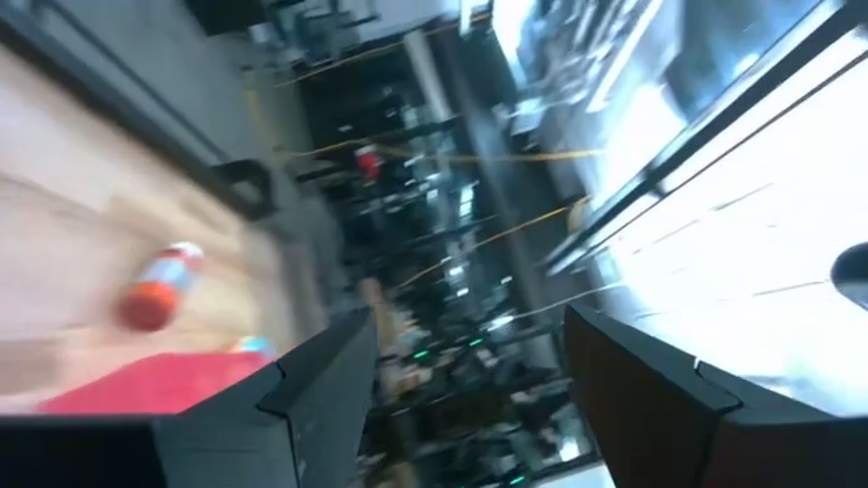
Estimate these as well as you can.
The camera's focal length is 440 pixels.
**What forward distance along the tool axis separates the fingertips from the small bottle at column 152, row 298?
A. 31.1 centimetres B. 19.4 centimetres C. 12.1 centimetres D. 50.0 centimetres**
B. 19.4 centimetres

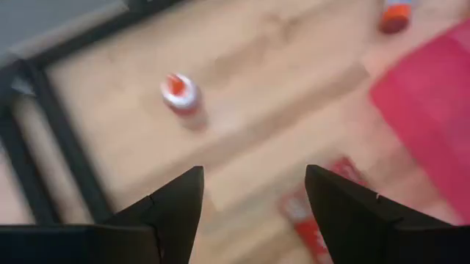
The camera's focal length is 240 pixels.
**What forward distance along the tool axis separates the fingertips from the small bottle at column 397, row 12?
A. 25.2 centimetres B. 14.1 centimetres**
A. 25.2 centimetres

